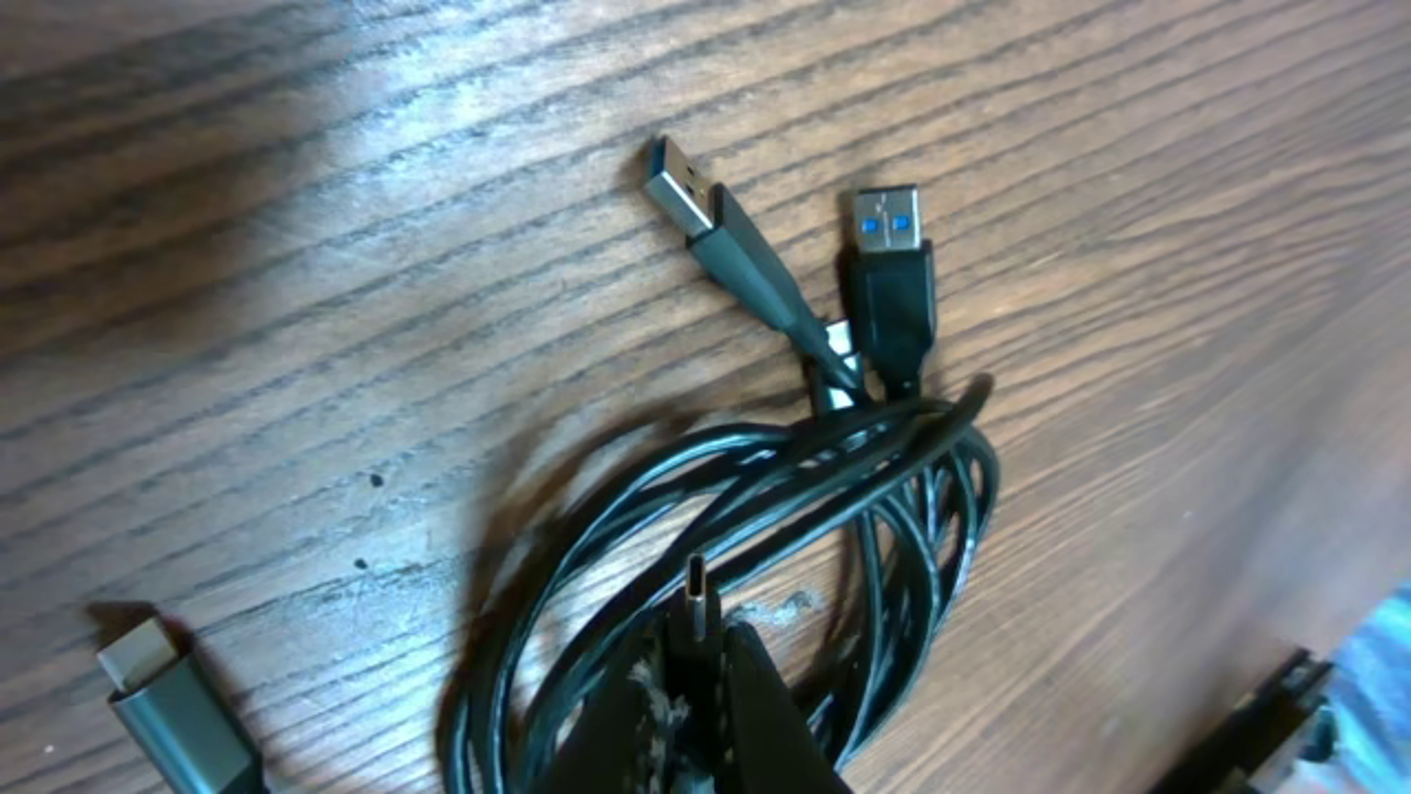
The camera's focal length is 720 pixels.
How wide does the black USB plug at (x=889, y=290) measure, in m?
Around 0.018 m.
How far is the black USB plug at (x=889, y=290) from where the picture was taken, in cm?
Around 14.7 cm.
